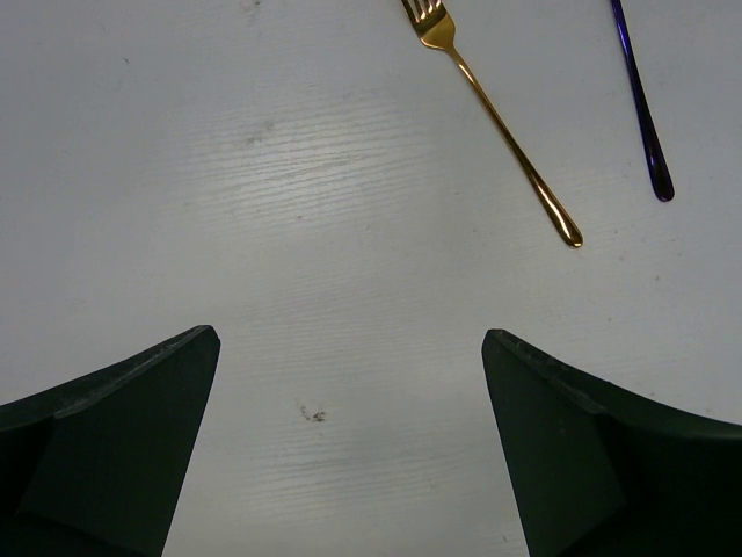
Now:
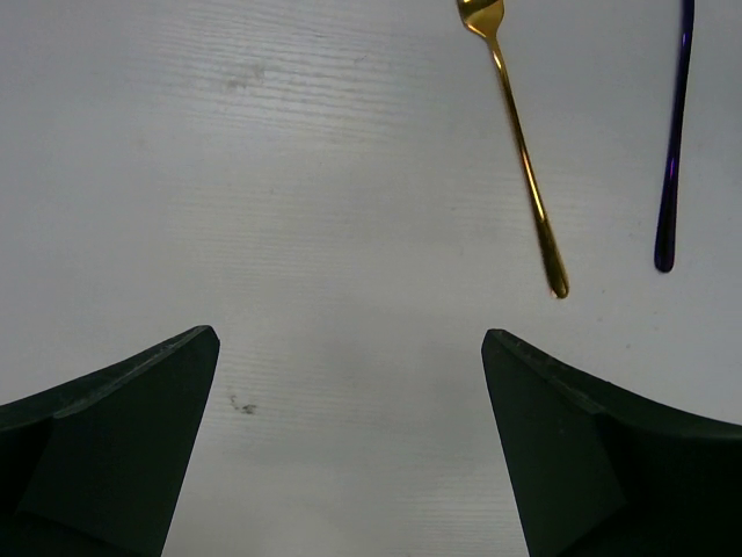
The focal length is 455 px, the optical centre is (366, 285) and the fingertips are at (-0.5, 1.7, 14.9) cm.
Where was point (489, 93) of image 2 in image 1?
[461, 92]
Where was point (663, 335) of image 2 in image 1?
[689, 259]
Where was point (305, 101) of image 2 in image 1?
[311, 138]
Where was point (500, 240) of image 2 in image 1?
[506, 210]
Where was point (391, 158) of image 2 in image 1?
[392, 165]
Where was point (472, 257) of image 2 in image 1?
[484, 231]
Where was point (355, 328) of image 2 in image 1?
[397, 320]
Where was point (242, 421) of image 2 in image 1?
[315, 430]
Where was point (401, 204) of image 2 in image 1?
[411, 201]
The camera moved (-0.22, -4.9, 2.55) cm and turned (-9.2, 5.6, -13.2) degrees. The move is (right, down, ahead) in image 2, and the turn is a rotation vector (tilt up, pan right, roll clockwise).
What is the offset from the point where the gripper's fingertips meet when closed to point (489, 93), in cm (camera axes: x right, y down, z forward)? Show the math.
Match in image 1: (461, 92)
Lens distortion: small
Corrected for the turn = (461, 92) rotated by (9.2, -5.6, 13.2) degrees = (474, 29)
Disparity in y = 29 - 93 = -64 px
Pixels from centre = 29 - 285 = -256 px
Depth = (focal length × move down - pixels from centre × move ahead) / disparity = (455 × (-4.9) - (-256) × 2.55) / (-64) = (-2229.5 - (-652.8)) / (-64) = -1576.7 / (-64) = 24.6 cm
Right of the camera = (x - centre x) × depth / focal length = (489 - 366) × 24.6 / 455 = 6.7 cm
Down from the camera = (y - centre y) × depth / focal length = (93 - 285) × 24.6 / 455 = -10.4 cm
From the fingertips = (right, down, depth) - fingertips = (6.7, -10.4, 24.6) - (-0.5, 1.7, 14.9) = (7.2, -12.1, 9.7) cm
Between the fingers? no
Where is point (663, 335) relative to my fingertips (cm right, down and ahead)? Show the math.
Match in image 1: (689, 259)
Lens distortion: small
Corrected for the turn = (689, 259) rotated by (9.2, -5.6, 13.2) degrees = (635, 255)
Disparity in y = 255 - 335 = -80 px
Pixels from centre = 255 - 285 = -30 px
Depth = (focal length × move down - pixels from centre × move ahead) / disparity = (455 × (-4.9) - (-30) × 2.55) / (-80) = (-2229.5 - (-76.5)) / (-80) = -2153 / (-80) = 26.9 cm
Right of the camera ≈ 17.8 cm
Down from the camera ≈ 3.0 cm
From the fingertips = (right, down, depth) - fingertips = (17.8, 3.0, 26.9) - (-0.5, 1.7, 14.9) = (18.3, 1.3, 12.0) cm
Between the fingers? no
